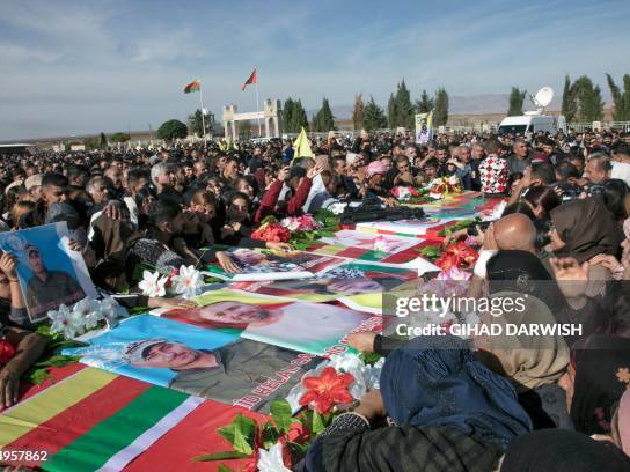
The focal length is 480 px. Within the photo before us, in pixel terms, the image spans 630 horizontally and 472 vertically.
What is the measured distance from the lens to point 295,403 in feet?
7.98

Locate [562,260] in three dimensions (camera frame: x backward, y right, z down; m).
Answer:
(-3.07, 1.59, 0.16)

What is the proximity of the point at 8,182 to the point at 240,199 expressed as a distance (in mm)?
8764

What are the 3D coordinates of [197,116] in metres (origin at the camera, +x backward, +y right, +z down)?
(-62.33, -15.24, -15.55)

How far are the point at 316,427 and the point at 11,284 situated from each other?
2.41 metres

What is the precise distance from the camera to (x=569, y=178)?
6634mm

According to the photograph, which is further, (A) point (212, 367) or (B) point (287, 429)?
(A) point (212, 367)

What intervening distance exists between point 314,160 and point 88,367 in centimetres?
667

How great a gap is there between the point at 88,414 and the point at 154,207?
98.3 inches

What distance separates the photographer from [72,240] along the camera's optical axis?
3727 mm

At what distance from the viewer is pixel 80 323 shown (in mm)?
3340

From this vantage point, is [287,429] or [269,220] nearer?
[287,429]

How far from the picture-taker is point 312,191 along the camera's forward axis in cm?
767

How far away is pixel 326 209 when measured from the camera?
7.27 meters

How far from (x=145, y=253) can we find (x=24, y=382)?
69.1 inches

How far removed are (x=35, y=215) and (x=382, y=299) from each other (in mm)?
3981

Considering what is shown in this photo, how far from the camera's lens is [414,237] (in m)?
6.05

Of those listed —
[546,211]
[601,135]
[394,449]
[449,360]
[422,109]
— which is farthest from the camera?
[422,109]

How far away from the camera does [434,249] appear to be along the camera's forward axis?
5.34m

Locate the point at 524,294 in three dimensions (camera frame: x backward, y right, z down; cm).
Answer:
(-236, 103, 29)

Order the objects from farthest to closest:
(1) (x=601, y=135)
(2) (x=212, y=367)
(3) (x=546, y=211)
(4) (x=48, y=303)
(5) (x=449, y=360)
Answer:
1. (1) (x=601, y=135)
2. (3) (x=546, y=211)
3. (4) (x=48, y=303)
4. (2) (x=212, y=367)
5. (5) (x=449, y=360)

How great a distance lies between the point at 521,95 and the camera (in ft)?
180

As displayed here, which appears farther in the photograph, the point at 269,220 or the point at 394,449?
the point at 269,220
